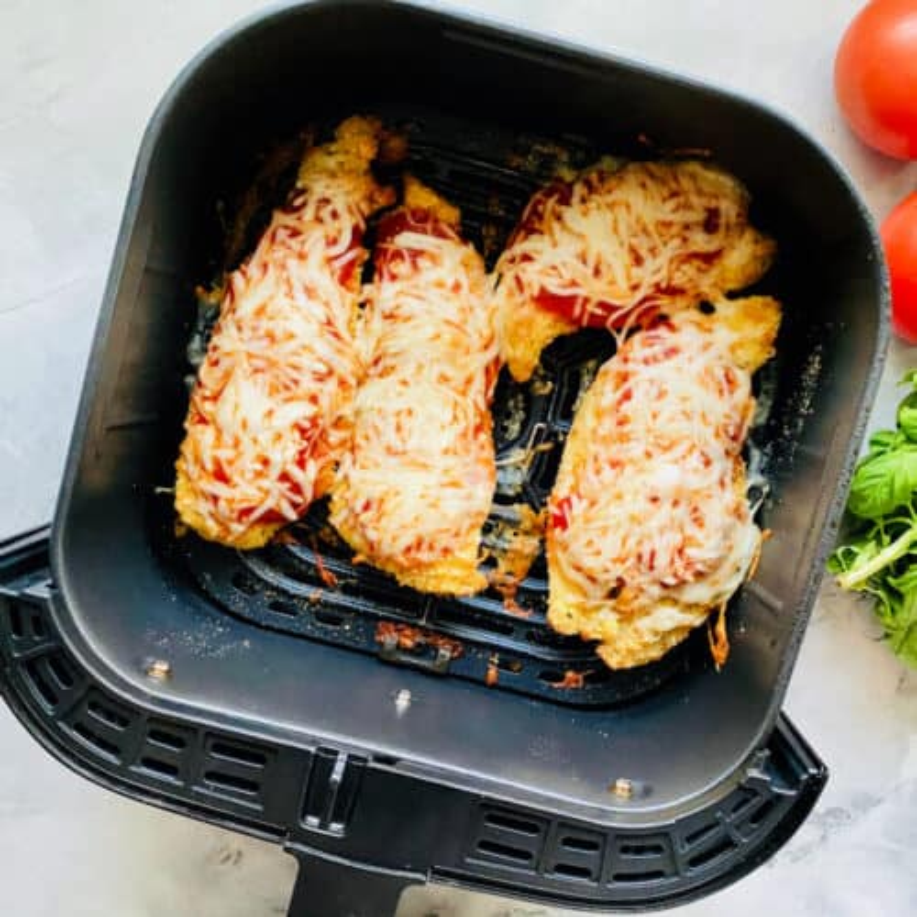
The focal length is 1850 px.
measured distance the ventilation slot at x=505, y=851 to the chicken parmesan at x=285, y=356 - 7.0 inches
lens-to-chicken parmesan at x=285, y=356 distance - 24.5 inches
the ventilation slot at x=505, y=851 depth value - 23.4 inches
